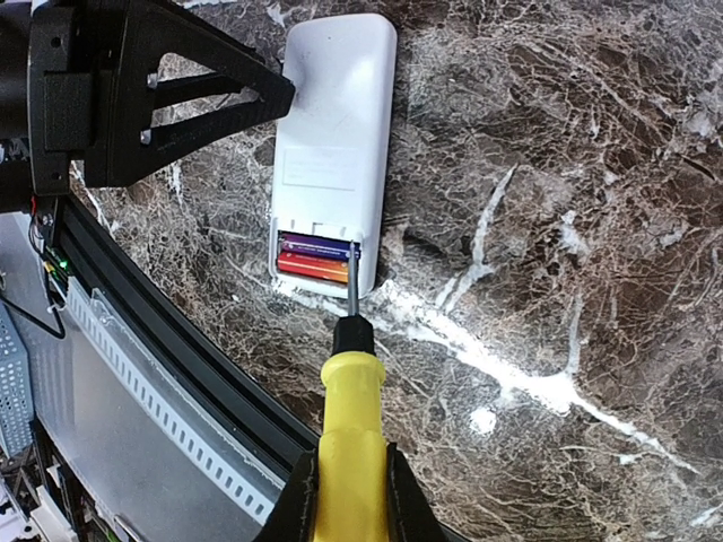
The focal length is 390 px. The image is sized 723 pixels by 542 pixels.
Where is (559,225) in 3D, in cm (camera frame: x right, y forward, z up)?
(8.7, 14.4, 1.9)

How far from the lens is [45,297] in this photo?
374 millimetres

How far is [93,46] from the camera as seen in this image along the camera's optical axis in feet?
0.30

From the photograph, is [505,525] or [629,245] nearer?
[629,245]

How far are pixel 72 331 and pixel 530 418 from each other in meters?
0.43

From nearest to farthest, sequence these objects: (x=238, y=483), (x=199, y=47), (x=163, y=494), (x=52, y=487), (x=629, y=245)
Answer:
(x=199, y=47)
(x=629, y=245)
(x=238, y=483)
(x=163, y=494)
(x=52, y=487)

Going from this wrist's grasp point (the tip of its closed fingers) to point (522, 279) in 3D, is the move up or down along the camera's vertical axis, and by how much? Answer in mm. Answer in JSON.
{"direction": "up", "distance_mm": 49}

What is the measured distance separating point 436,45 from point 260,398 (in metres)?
0.22

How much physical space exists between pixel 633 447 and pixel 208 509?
1.096 ft

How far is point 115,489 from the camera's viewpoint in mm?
394

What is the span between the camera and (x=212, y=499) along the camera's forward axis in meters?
0.28

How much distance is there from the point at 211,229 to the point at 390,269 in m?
0.12

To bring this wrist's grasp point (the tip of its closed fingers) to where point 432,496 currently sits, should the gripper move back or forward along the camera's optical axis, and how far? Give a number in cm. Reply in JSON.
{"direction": "back", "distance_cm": 2.6}

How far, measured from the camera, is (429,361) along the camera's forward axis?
0.590ft

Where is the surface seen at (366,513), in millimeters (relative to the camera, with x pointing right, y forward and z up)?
(3, 72, -51)

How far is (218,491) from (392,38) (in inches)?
13.36

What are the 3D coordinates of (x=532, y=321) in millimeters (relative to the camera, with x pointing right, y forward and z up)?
(79, 155, -22)

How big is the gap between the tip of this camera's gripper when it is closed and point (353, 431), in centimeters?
1.5

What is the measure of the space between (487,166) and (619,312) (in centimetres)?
8.5

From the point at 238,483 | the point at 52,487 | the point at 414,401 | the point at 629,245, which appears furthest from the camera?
the point at 52,487

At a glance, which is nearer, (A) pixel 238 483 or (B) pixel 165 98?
(B) pixel 165 98

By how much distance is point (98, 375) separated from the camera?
1.098 feet

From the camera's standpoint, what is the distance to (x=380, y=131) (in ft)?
0.51

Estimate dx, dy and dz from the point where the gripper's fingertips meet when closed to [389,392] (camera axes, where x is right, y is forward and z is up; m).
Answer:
(0.019, 0.099, -0.010)

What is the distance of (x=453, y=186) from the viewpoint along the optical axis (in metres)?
0.16

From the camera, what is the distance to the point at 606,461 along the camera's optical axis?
0.480 ft

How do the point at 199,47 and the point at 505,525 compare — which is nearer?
the point at 199,47
